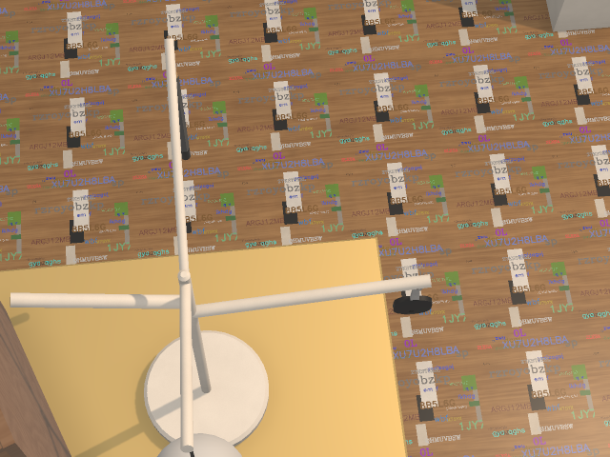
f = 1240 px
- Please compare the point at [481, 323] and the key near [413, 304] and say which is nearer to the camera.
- the key near [413, 304]
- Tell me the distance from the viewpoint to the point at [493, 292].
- approx. 200 cm
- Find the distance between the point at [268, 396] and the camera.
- approx. 104 cm
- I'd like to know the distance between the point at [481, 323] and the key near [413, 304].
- approx. 112 cm
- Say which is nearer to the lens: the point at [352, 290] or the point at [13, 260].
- the point at [352, 290]
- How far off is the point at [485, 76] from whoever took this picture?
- approx. 216 cm
